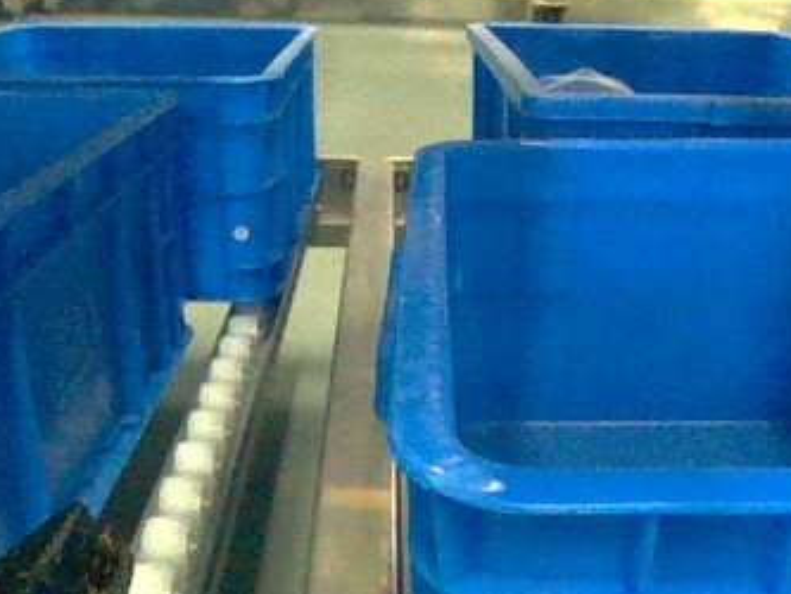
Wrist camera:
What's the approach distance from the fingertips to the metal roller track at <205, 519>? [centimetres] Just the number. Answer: 28.2
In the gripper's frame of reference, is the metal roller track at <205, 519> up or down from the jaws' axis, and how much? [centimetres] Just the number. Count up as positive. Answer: -25.2
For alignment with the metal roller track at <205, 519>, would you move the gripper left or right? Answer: left
